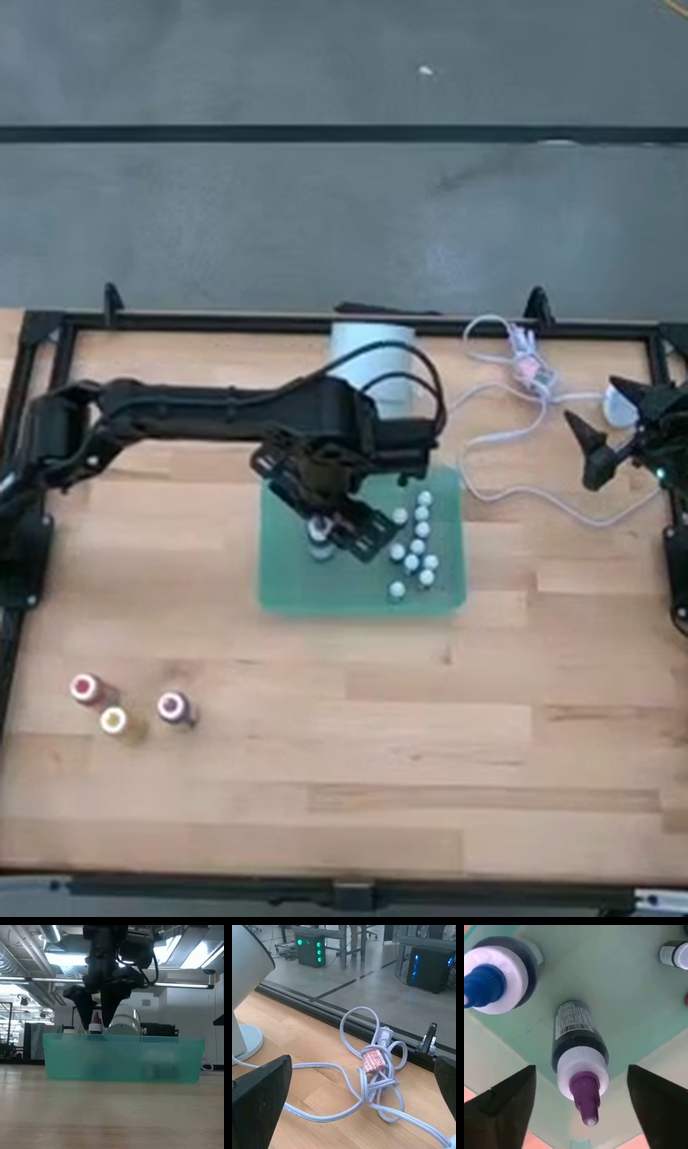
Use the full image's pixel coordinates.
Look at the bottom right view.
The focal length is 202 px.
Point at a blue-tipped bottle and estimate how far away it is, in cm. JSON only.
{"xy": [490, 975], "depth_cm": 7.2}
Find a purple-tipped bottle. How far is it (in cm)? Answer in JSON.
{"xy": [578, 1065], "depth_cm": 9.9}
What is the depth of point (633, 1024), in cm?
19.9
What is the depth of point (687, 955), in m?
0.136
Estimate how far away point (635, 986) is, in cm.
18.3
